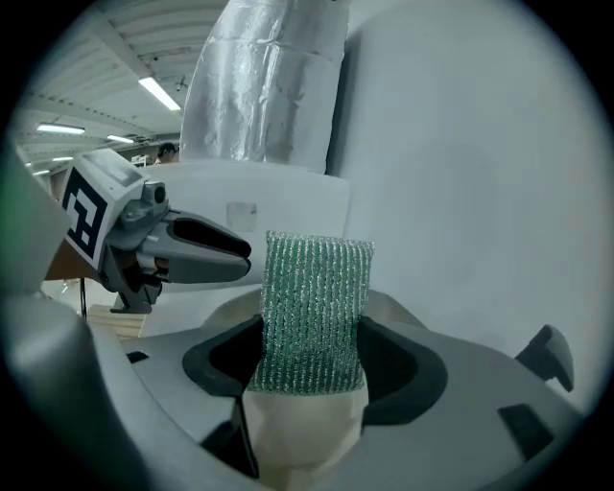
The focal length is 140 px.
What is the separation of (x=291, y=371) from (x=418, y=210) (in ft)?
0.91

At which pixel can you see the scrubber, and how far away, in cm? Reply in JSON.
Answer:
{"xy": [315, 308], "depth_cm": 9.1}

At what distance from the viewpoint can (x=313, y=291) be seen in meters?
0.10

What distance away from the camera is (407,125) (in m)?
0.20

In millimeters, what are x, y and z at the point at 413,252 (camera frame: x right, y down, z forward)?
(184, 12, 219)

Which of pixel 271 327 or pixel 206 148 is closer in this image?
pixel 271 327

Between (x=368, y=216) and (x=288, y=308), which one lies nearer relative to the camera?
(x=288, y=308)

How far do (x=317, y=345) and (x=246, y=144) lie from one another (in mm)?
362

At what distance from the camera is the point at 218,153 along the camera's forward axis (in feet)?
0.81

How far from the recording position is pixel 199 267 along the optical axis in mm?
108

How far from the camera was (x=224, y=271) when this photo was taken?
12.6cm

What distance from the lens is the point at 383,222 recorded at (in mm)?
275

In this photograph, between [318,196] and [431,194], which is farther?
[318,196]

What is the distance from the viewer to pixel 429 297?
19.0 centimetres

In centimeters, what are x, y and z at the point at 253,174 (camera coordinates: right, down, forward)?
(-10.1, -13.3, 24.3)

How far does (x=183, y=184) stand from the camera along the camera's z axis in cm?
19.6

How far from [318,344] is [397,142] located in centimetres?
35.0

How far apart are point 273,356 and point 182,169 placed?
1.004ft
